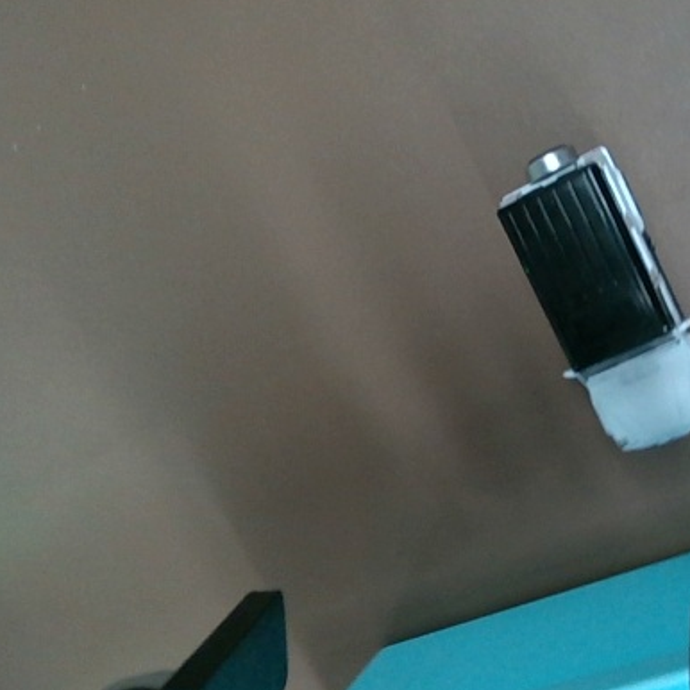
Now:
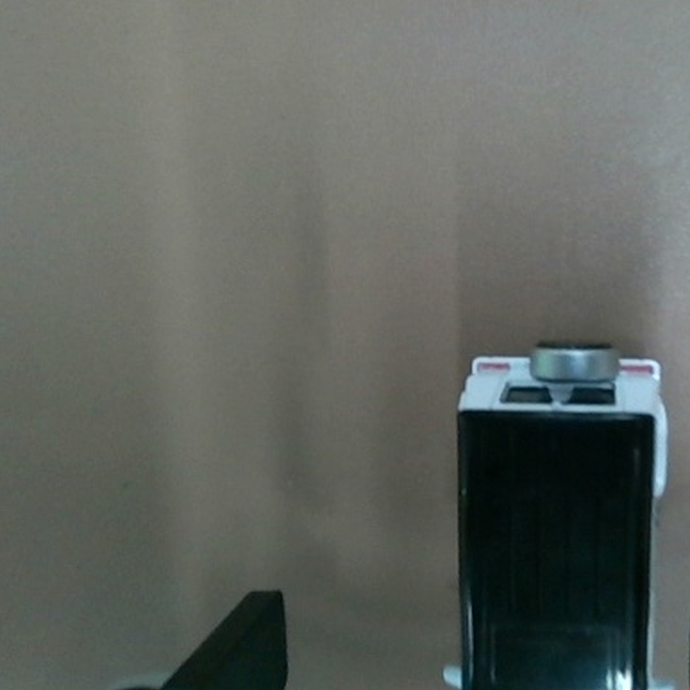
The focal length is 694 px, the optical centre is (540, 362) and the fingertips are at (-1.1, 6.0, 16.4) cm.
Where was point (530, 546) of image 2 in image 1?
[567, 267]
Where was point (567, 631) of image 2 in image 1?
[607, 302]
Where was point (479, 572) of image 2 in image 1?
[549, 297]
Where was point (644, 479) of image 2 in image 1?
[608, 197]
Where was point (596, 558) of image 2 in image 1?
[602, 256]
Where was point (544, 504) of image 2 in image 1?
[562, 240]
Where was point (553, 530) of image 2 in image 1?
[573, 251]
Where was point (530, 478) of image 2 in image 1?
[548, 229]
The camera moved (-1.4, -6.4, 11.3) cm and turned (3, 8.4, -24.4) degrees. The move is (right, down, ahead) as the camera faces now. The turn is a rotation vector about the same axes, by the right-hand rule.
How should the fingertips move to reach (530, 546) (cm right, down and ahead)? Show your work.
Same point in image 1: (567, 267)
Lens distortion: small
Without the rotation = (567, 267) rotated by (-3, -8.4, 24.4) degrees = (497, 301)
Shift in y = 301 − 546 = -245 px
Pixels from centre = 301 − 362 = -61 px
Depth = (focal length × move down − pixels from centre × move ahead) / shift = (694 × (-6.4) − (-61) × 11.3) / (-245) = (-4441.6 − (-689.3)) / (-245) = -3752.3 / (-245) = 15.3 cm
Right of the camera = (x − centre x) × depth / focal length = (530 − 540) × 15.3 / 694 = -0.2 cm
Down from the camera = (y − centre y) × depth / focal length = (546 − 362) × 15.3 / 694 = 4.1 cm
From the fingertips = (right, down, depth) − fingertips = (-0.2, 4.1, 15.3) − (-1.1, 6.0, 16.4) = (0.9, -1.9, -1.1) cm
Would closing now pinch that exact spot? no
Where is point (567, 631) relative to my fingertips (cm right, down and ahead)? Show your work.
Same point in image 1: (607, 302)
Lens distortion: small
Without the rotation = (607, 302) rotated by (-3, -8.4, 24.4) degrees = (519, 349)
Shift in y = 349 − 631 = -282 px
Pixels from centre = 349 − 362 = -13 px
Depth = (focal length × move down − pixels from centre × move ahead) / shift = (694 × (-6.4) − (-13) × 11.3) / (-282) = (-4441.6 − (-146.9)) / (-282) = -4294.7 / (-282) = 15.2 cm
Right of the camera = (x − centre x) × depth / focal length = (567 − 540) × 15.2 / 694 = 0.6 cm
Down from the camera = (y − centre y) × depth / focal length = (631 − 362) × 15.2 / 694 = 5.9 cm
From the fingertips = (right, down, depth) − fingertips = (0.6, 5.9, 15.2) − (-1.1, 6.0, 16.4) = (1.7, -0.1, -1.2) cm
Would closing now pinch that exact spot? yes
